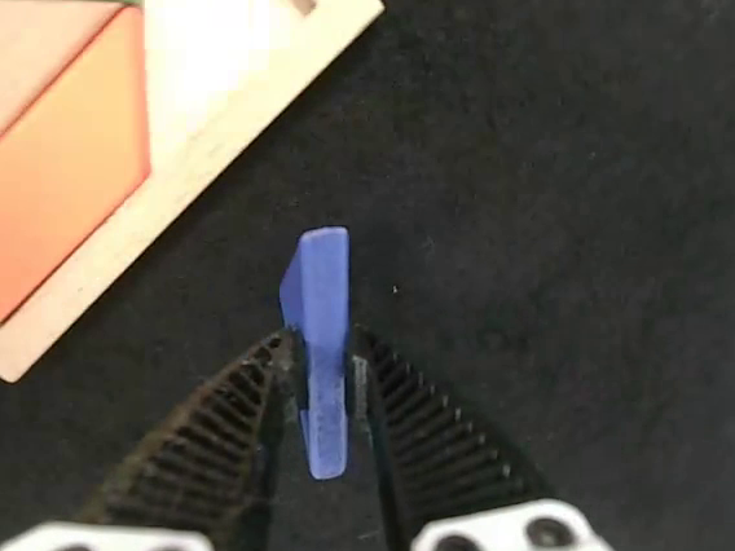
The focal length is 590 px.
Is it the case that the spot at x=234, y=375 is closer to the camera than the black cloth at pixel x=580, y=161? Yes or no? Yes.
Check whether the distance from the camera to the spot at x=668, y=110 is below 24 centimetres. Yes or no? Yes.
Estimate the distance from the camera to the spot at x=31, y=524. 17.0 centimetres.
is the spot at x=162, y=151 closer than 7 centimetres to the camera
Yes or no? No.
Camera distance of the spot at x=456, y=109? 14.6 centimetres.
